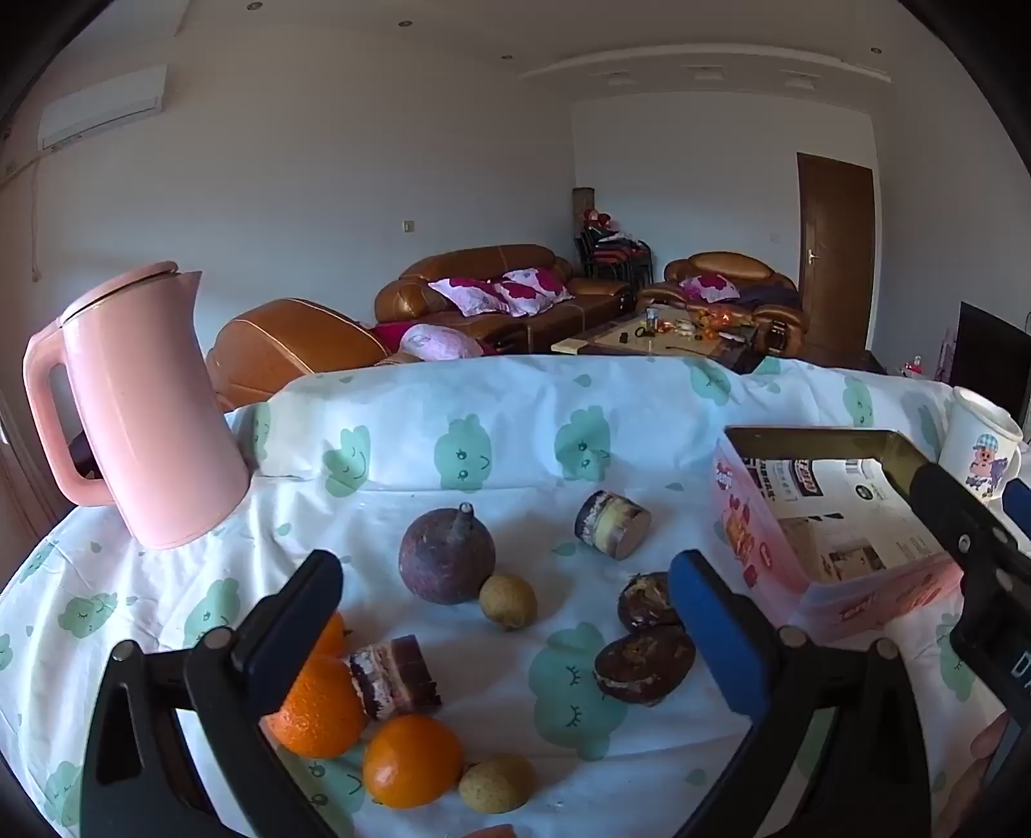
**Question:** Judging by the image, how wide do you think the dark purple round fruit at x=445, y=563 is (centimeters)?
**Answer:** 4.8 cm

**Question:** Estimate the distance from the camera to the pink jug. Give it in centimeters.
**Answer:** 22.6 cm

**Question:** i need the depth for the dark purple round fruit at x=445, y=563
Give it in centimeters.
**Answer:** 17.5 cm

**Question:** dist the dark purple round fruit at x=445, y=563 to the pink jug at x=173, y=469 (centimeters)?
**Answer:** 23.8 cm

